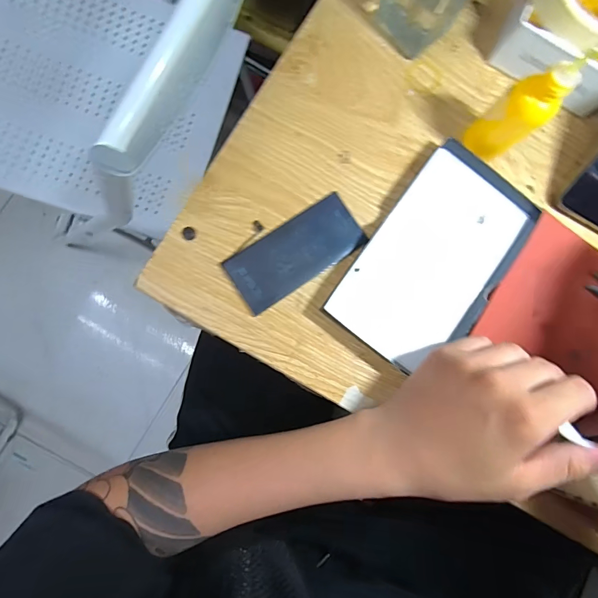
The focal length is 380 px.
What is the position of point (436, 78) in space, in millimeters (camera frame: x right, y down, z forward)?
(119, -190, 325)

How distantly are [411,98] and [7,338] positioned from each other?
1.08 m

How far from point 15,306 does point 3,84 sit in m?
0.59

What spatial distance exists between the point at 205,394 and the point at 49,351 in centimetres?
74.8

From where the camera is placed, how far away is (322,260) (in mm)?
295

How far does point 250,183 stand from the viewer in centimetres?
29.6

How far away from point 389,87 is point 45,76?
567mm

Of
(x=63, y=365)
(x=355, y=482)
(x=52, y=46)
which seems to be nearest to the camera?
(x=355, y=482)

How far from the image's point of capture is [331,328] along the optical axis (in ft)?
0.97

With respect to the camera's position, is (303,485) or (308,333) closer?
(303,485)

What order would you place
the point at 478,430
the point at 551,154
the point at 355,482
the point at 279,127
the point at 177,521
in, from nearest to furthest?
the point at 478,430 → the point at 355,482 → the point at 177,521 → the point at 279,127 → the point at 551,154

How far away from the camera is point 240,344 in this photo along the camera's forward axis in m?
0.29

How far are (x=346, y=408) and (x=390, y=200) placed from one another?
17.0cm

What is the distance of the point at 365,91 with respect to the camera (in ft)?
1.04

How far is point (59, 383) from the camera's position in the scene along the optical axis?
95.0 centimetres

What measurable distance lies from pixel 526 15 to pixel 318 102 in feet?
0.56

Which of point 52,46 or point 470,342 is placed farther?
point 52,46

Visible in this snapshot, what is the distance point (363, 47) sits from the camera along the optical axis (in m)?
0.32

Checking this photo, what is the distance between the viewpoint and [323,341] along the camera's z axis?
294 millimetres

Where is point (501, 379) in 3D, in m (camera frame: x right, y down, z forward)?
(0.122, 0.048, 0.227)

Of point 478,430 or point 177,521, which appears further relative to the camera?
point 177,521

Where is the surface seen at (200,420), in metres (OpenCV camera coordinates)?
(-0.112, 0.138, 0.429)

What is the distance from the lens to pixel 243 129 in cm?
29.6
